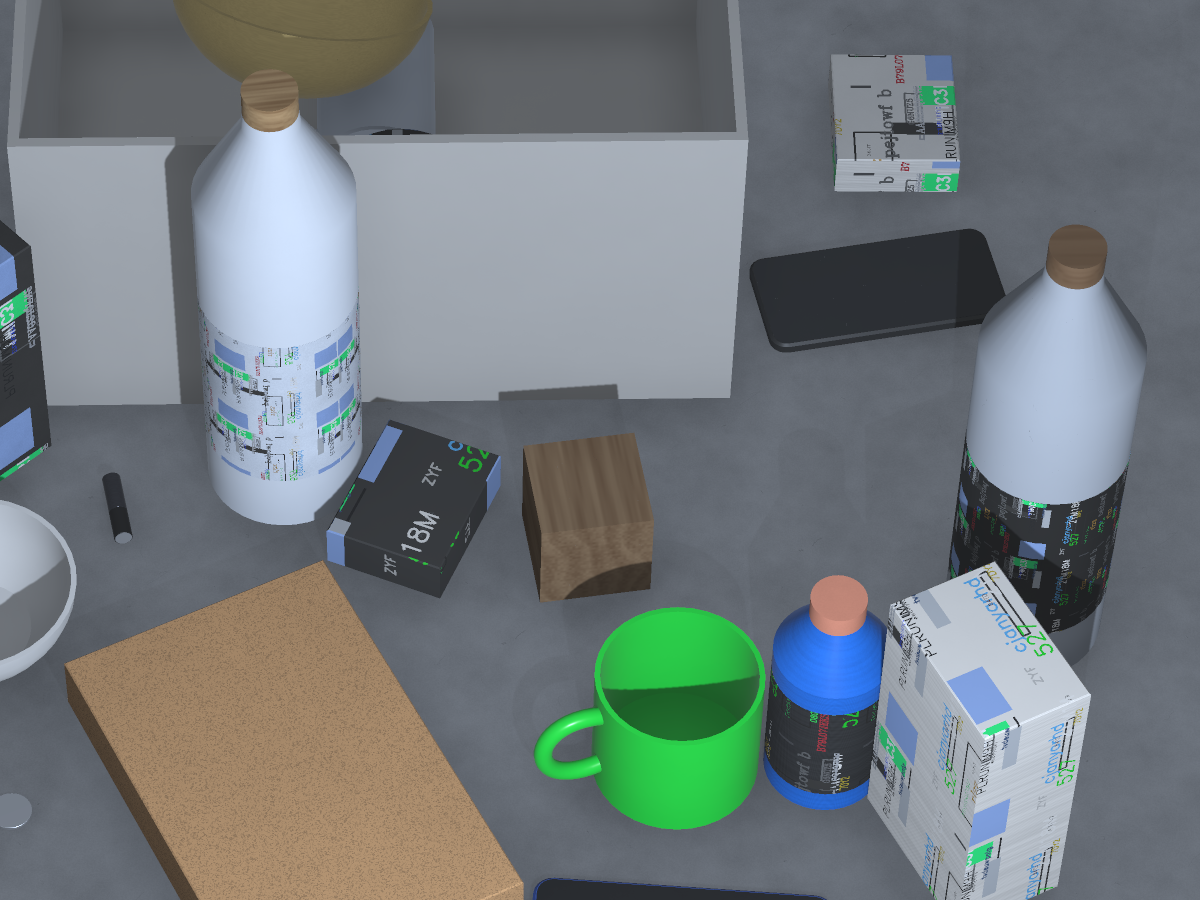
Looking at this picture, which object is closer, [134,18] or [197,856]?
[197,856]

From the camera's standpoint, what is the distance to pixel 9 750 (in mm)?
2611

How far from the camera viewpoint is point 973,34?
2.965m

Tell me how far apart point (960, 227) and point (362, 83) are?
372mm

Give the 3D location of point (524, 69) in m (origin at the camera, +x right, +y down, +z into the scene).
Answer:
(-0.046, -0.232, 2.934)

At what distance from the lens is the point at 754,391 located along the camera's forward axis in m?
2.782

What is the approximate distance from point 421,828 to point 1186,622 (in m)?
0.457

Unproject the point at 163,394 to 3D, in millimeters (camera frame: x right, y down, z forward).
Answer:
(-250, -32, 2759)

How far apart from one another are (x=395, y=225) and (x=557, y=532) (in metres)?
0.192

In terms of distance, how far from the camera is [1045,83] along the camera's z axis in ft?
9.649

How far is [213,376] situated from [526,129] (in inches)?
13.70

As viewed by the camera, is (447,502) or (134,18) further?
(134,18)

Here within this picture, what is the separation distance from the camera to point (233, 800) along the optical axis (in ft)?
8.366

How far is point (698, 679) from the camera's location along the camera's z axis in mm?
2629

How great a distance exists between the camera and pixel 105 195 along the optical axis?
8.611 feet

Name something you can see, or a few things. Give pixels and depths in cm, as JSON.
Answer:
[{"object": "mug", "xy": [669, 719], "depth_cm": 263.0}, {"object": "battery", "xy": [117, 508], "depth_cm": 270.4}]

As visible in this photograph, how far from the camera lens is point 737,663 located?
2.595 meters

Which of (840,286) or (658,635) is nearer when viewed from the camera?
(658,635)
